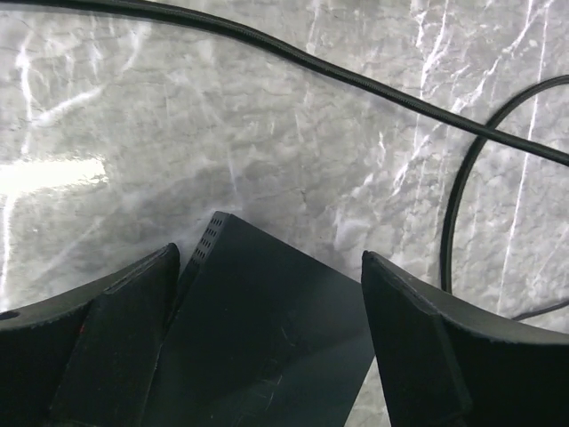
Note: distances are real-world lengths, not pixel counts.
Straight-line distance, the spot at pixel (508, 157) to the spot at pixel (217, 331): 228 mm.
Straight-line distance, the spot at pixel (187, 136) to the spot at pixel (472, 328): 131 mm.
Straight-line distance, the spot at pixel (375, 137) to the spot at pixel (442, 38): 81 mm.
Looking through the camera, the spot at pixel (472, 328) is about 69 mm away.
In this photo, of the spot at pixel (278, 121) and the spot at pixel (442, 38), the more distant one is the spot at pixel (442, 38).
